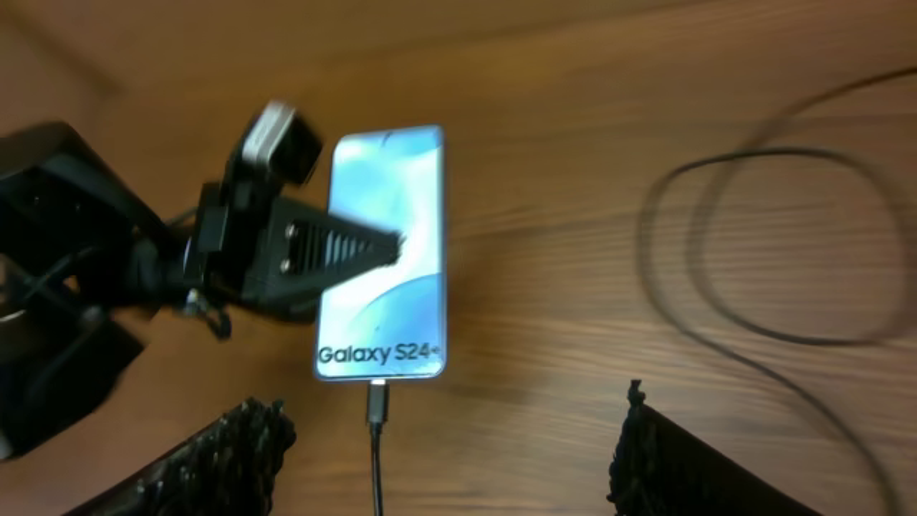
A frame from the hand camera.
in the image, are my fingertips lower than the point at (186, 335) Yes
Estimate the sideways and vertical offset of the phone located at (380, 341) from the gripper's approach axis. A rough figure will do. 4 cm left, then 8 cm down
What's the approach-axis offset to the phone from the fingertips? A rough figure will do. Approx. 14 cm
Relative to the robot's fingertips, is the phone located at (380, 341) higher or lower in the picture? Higher
